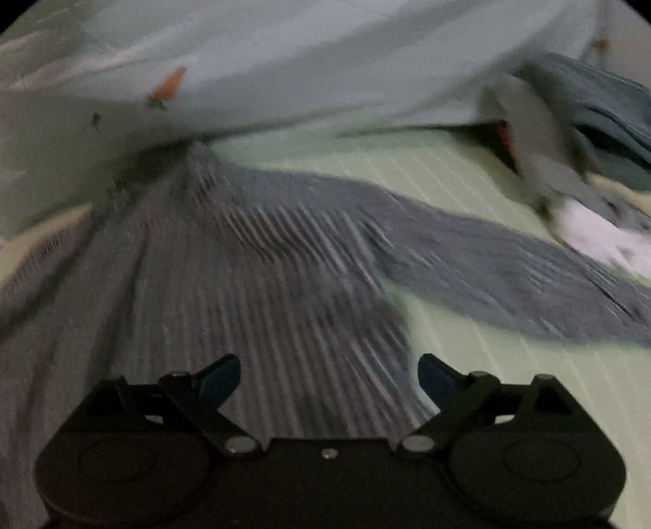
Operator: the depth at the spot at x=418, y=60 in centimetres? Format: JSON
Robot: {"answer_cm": 30.8}
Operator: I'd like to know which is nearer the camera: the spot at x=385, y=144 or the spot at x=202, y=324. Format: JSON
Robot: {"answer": "spot at x=202, y=324"}
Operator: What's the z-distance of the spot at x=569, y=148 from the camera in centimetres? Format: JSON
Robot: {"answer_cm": 26.7}
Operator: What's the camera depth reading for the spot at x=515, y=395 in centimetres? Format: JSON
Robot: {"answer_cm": 7.6}
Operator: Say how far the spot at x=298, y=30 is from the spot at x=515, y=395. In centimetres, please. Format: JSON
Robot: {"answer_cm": 37.8}
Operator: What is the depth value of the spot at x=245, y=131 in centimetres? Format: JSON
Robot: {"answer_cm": 35.5}
